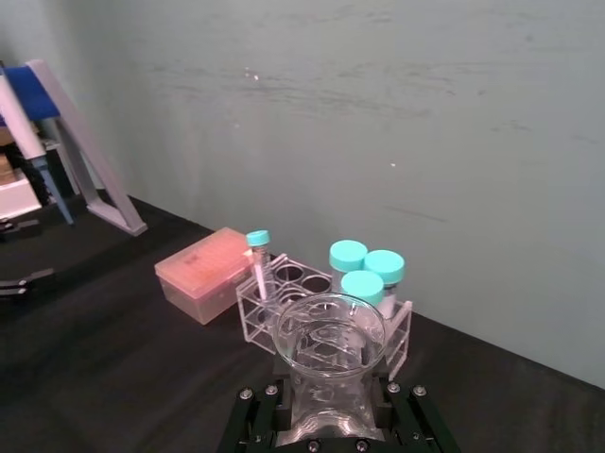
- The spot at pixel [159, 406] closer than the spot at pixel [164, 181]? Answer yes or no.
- yes
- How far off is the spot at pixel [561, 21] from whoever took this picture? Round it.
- 45 centimetres from the camera.
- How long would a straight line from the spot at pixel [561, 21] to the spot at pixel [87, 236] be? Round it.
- It's about 75 centimetres.
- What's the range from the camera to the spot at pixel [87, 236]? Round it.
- About 63 centimetres.
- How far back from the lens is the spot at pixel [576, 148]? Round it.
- The spot at pixel [576, 148] sits about 50 centimetres away.
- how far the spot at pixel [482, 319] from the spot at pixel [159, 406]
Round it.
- Around 59 centimetres, point to point.
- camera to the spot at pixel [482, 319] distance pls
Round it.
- 70 centimetres from the camera.
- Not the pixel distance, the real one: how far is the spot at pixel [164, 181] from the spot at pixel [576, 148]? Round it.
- Estimated: 109 centimetres.
